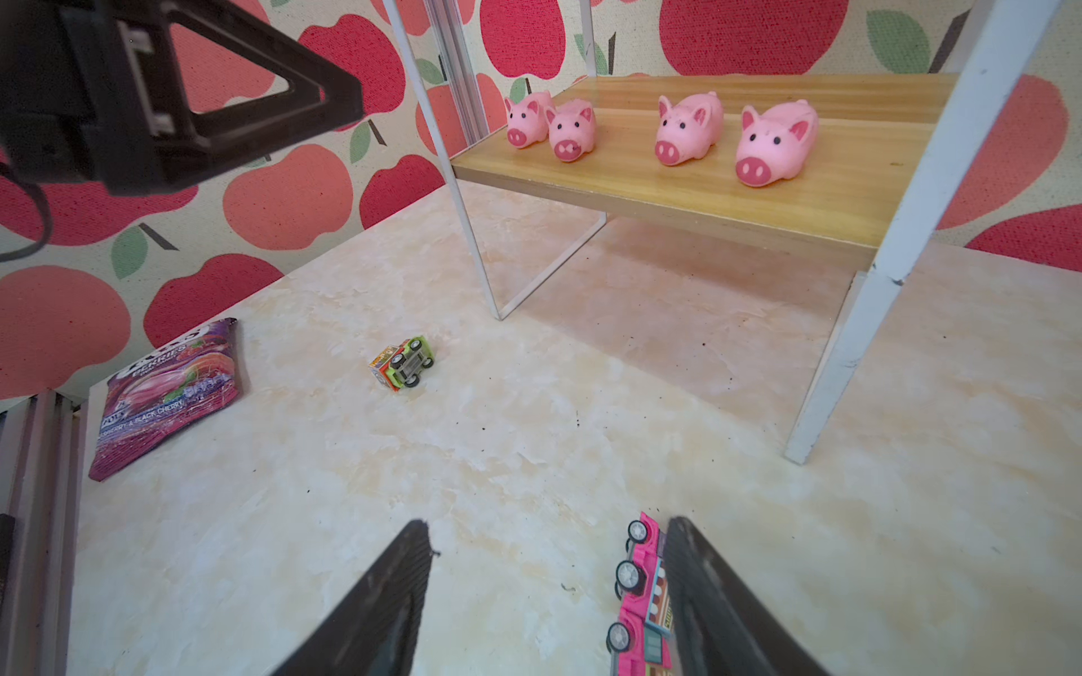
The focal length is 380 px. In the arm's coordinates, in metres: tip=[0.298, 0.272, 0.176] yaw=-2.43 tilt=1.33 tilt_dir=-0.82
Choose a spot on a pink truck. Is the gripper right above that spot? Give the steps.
Pink truck: at (642, 586)
Going straight down, the gripper lands at: (601, 675)
Gap right in the image: about 0.027 m
Gap up in the image: about 0.028 m
Image right, in the arm's axes = (cos(yaw), sin(yaw)) = (cos(-2.43), sin(-2.43)) = (-0.757, -0.653)
Image up, in the arm's axes = (-sin(yaw), cos(yaw)) = (0.653, -0.757)
Move = gap right * image right + gap up * image up = 0.027 * (-0.757, -0.653) + 0.028 * (0.653, -0.757) = (-0.002, -0.039) m
New position = tip + move = (0.298, 0.272) + (-0.002, -0.039) = (0.296, 0.233) m
Distance to move = sqrt((-0.002)^2 + (-0.039)^2) = 0.039 m
Lined up (within 0.02 m)? 0.039 >= 0.02, so no
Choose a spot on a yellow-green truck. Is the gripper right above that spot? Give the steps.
Yellow-green truck: at (403, 363)
Going straight down, the gripper lands at: (601, 675)
Gap right in the image: about -0.162 m
Gap up in the image: about 0.211 m
Image right, in the arm's axes = (cos(yaw), sin(yaw)) = (cos(-2.43), sin(-2.43)) = (-0.757, -0.653)
Image up, in the arm's axes = (-sin(yaw), cos(yaw)) = (0.653, -0.757)
Move = gap right * image right + gap up * image up = -0.162 * (-0.757, -0.653) + 0.211 * (0.653, -0.757) = (0.260, -0.054) m
New position = tip + move = (0.298, 0.272) + (0.260, -0.054) = (0.558, 0.218) m
Distance to move = sqrt(0.260^2 + (-0.054)^2) = 0.266 m
Lined up (within 0.02 m)? 0.266 >= 0.02, so no
